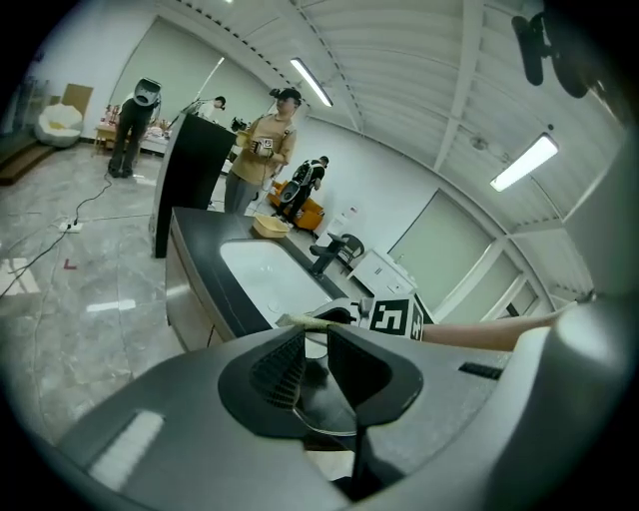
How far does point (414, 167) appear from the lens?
2.682 m

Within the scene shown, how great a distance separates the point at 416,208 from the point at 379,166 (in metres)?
1.258

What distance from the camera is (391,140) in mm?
2683

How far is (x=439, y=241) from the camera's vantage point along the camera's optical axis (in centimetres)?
257.0

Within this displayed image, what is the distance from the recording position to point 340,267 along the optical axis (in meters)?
3.148

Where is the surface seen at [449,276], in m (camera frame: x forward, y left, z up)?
(2.473, -2.713, -0.536)

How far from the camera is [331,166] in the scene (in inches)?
138.61

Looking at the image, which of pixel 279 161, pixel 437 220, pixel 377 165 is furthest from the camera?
pixel 377 165

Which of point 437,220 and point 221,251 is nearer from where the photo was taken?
point 221,251

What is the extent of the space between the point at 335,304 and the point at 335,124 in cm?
465.6

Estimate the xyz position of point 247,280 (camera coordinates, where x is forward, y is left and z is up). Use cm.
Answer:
(43.7, 21.8, -9.3)

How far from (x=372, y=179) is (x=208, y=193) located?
10.607ft

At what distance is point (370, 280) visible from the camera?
2.684 meters

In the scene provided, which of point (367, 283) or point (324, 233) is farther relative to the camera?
point (324, 233)

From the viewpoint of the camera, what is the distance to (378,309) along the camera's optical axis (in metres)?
0.218

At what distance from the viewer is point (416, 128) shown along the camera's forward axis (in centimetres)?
189.7

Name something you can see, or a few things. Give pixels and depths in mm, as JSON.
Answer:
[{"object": "tan tray", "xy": [265, 227], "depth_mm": 605}]

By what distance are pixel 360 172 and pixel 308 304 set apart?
3552 millimetres
